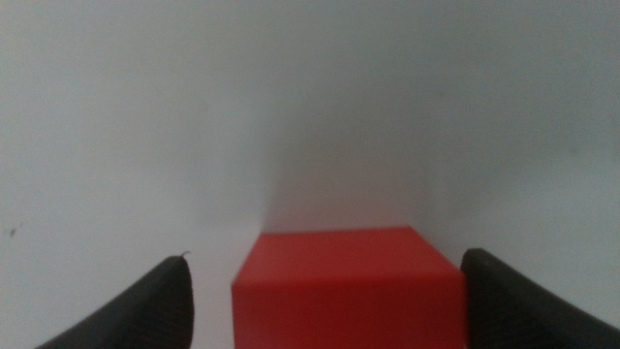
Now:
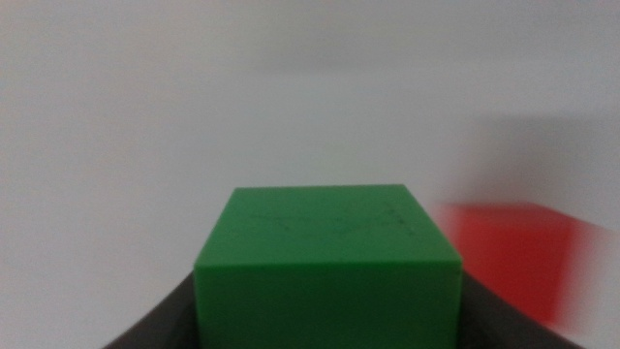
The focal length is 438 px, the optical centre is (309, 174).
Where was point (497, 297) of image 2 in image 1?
on the gripper
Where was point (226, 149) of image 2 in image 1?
out of view
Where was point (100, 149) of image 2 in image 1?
out of view
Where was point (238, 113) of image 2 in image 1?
out of view
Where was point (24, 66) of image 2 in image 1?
out of view
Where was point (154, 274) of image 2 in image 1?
out of view
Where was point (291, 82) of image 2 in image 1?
out of view
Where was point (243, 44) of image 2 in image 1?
out of view
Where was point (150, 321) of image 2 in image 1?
on the gripper
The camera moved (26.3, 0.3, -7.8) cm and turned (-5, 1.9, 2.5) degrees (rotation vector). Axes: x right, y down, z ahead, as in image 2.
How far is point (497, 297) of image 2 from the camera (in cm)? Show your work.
Same point in image 1: it moves with the camera, so can't triangulate
Depth by eye ≈ 9.1 cm
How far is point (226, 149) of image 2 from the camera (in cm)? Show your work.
Same point in image 1: out of view, so can't triangulate
Depth by eye ≈ 23.4 cm
